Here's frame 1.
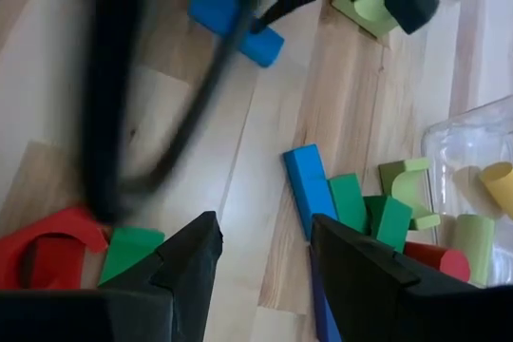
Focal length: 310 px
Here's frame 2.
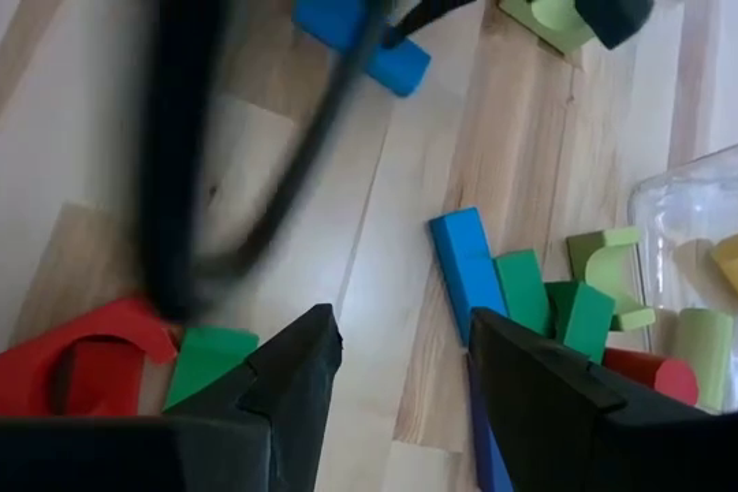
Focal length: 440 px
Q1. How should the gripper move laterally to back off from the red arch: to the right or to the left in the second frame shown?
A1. right

